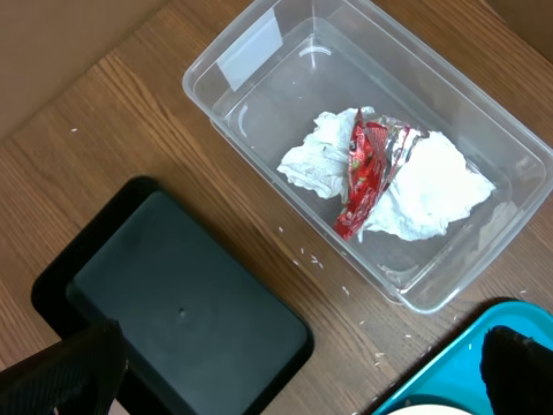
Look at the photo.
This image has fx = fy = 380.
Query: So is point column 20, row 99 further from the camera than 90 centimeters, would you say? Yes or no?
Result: No
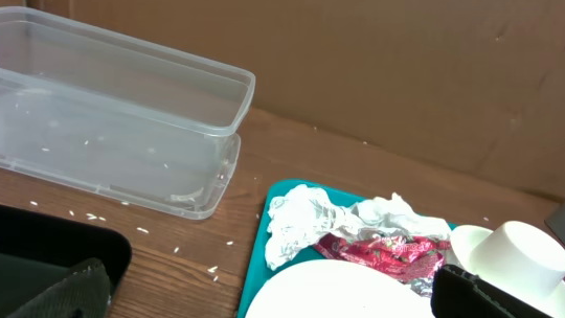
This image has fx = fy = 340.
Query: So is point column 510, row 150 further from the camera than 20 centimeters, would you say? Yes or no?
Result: Yes
